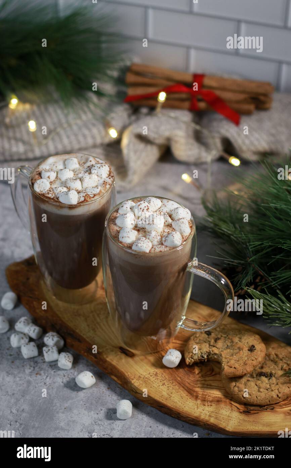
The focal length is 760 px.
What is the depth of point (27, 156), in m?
0.946
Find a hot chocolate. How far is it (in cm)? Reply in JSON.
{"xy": [149, 264], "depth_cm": 65.1}
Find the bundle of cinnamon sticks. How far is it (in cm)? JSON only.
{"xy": [219, 86], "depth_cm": 99.0}
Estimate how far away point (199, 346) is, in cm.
70.1
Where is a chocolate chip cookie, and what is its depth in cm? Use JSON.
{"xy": [227, 349], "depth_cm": 69.8}
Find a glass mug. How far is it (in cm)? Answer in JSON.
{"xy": [154, 291], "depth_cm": 67.3}
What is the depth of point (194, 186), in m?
0.945
